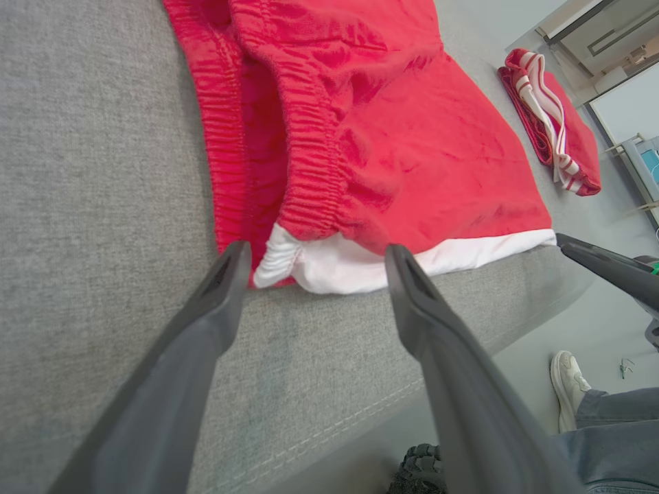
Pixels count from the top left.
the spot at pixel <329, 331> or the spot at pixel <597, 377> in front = The spot at pixel <329, 331>.
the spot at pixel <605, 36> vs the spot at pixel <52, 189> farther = The spot at pixel <605, 36>.
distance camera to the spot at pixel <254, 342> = 0.13m.
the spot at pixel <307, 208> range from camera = 0.10m.
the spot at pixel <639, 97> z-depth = 2.67m.
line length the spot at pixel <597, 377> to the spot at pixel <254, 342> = 1.41m.
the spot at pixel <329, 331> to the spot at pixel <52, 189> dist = 0.12m.
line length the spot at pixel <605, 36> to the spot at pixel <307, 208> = 4.64m.
